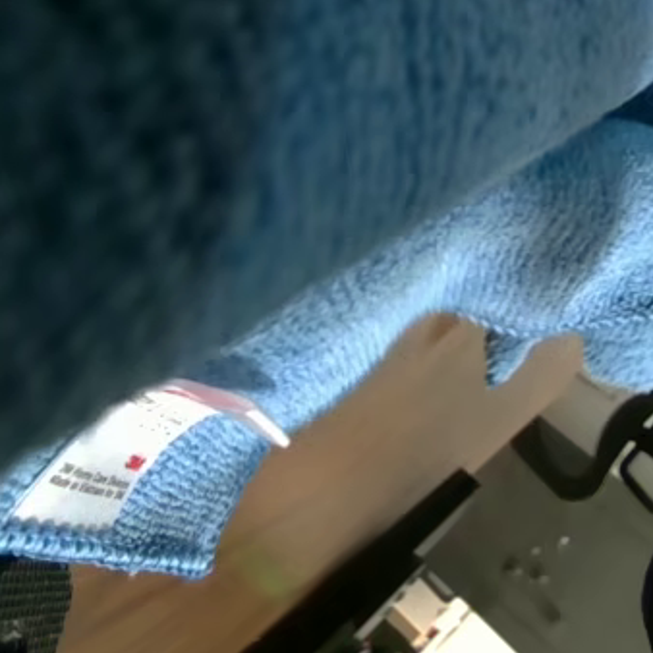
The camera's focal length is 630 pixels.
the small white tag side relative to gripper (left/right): left
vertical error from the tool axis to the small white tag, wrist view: 0.6in up
